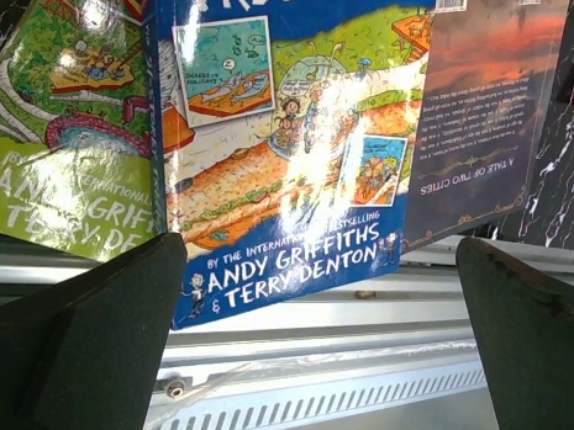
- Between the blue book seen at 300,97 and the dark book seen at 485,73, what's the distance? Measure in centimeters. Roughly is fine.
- About 16 centimeters apart.
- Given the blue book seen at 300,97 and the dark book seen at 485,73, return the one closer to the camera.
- Should be the blue book.
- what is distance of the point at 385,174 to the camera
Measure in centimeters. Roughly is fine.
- It's 25 centimeters away.
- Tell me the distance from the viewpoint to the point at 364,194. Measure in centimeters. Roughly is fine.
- I'd say 25 centimeters.
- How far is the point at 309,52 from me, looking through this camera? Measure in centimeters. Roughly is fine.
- That's 20 centimeters.
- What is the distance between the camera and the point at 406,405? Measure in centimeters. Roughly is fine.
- It's 46 centimeters away.
